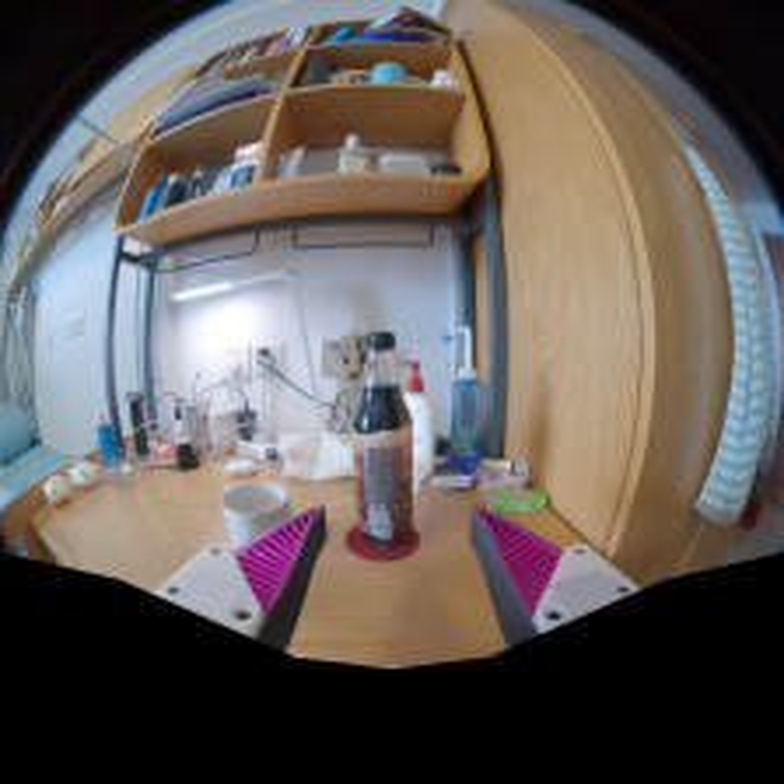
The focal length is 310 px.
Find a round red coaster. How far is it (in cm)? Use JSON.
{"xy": [358, 544], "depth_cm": 32.9}
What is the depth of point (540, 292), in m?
0.408
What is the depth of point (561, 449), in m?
0.373
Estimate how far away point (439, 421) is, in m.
0.777
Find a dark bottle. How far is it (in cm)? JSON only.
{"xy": [383, 425], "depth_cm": 30.1}
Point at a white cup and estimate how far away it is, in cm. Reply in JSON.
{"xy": [250, 516], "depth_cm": 26.5}
